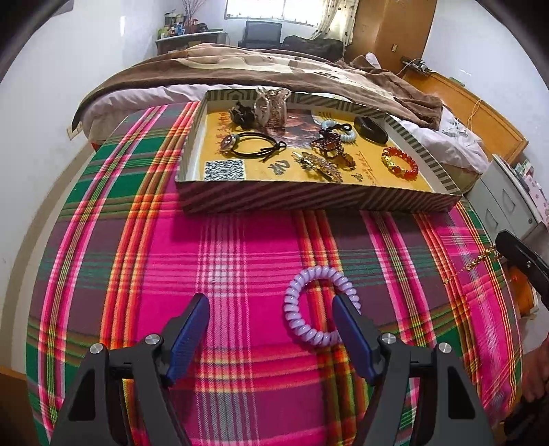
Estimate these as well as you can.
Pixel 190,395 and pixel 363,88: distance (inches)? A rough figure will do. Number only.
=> 47
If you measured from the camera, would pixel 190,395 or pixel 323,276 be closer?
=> pixel 190,395
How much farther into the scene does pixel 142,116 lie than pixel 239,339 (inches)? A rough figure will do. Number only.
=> 6
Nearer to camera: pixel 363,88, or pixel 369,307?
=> pixel 369,307
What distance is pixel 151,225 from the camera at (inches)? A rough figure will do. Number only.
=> 6
